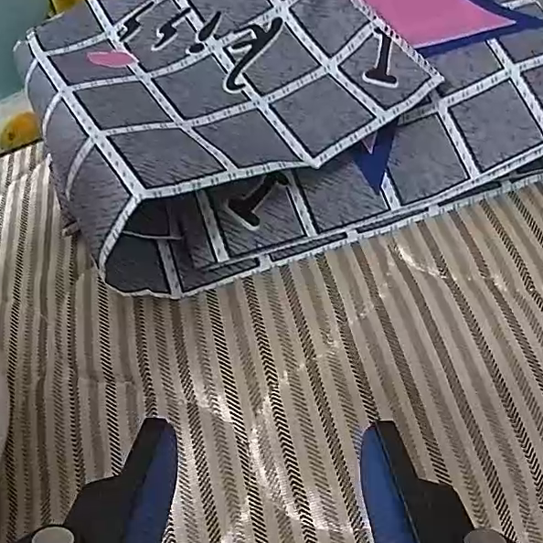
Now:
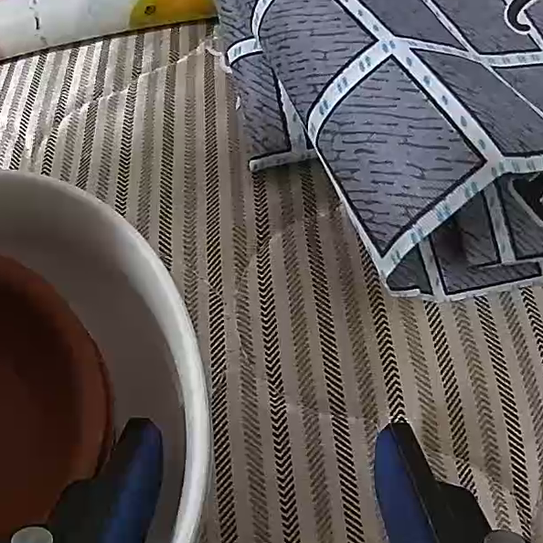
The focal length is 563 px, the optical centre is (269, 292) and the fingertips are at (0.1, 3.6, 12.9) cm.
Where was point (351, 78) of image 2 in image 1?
[77, 164]
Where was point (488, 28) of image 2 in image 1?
[204, 97]
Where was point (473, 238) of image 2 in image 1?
[196, 249]
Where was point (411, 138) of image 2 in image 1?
[101, 193]
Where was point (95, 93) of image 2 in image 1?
out of view
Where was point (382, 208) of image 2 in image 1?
[92, 240]
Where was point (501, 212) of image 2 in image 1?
[216, 226]
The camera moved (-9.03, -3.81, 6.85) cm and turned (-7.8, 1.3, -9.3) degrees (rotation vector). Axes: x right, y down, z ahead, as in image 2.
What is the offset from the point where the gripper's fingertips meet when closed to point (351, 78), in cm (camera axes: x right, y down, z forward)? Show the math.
Same point in image 1: (77, 164)
Lens distortion: too large to triangulate
Depth ≈ 13.2 cm
Right of the camera ≈ 2.0 cm
Down from the camera ≈ -5.3 cm
From the fingertips = (right, down, depth) - fingertips = (2.0, -5.3, 13.2) - (0.1, 3.6, 12.9) = (1.9, -8.9, 0.3) cm
If I closed now, would that point be between the fingertips? no
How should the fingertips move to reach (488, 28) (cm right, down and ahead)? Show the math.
Same point in image 1: (204, 97)
Lens distortion: too large to triangulate
Depth ≈ 16.1 cm
Right of the camera ≈ 7.2 cm
Down from the camera ≈ -8.7 cm
From the fingertips = (right, down, depth) - fingertips = (7.2, -8.7, 16.1) - (0.1, 3.6, 12.9) = (7.1, -12.3, 3.2) cm
If I closed now, would that point be between the fingertips? no
